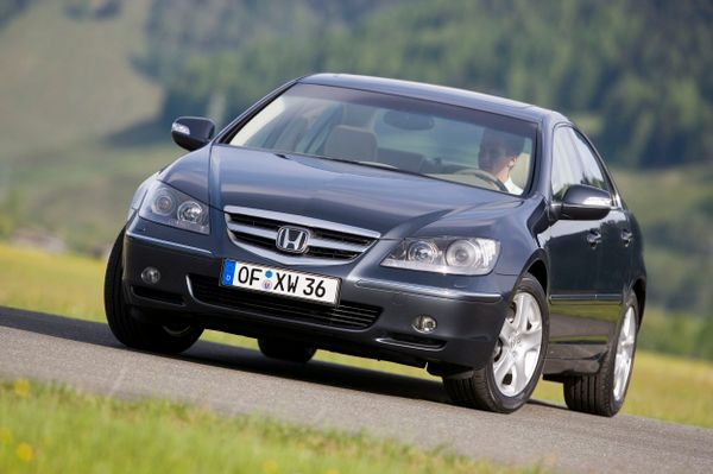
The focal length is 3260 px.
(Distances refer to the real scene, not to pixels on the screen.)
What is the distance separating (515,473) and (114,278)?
597 centimetres

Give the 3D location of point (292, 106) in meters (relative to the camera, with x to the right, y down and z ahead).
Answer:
(-0.38, -0.77, 19.25)

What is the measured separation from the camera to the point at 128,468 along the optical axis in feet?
30.1

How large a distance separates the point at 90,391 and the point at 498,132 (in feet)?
20.8

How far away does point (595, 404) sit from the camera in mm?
20656

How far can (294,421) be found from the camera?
42.1 feet

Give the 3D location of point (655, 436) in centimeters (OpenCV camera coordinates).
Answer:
(170, 114, 1858)

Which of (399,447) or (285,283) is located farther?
(285,283)

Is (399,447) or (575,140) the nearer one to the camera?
(399,447)

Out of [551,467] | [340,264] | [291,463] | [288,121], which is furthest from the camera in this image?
[288,121]

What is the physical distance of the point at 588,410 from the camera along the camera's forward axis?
20.9 m

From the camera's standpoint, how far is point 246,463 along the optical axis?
987 cm

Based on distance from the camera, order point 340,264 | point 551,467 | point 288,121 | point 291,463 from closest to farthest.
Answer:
point 291,463
point 551,467
point 340,264
point 288,121

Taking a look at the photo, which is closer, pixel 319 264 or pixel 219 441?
pixel 219 441

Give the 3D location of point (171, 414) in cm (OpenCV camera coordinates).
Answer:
(-67, 64, 1179)

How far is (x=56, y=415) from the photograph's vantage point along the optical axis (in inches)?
416

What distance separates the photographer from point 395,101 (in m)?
19.0

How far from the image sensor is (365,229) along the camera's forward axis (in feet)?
51.6

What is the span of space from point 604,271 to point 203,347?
10.9 feet

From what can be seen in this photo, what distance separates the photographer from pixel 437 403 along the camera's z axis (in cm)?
1725

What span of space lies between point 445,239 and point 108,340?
3.49 m

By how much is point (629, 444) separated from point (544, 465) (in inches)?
140

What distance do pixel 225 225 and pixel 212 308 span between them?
0.41 meters
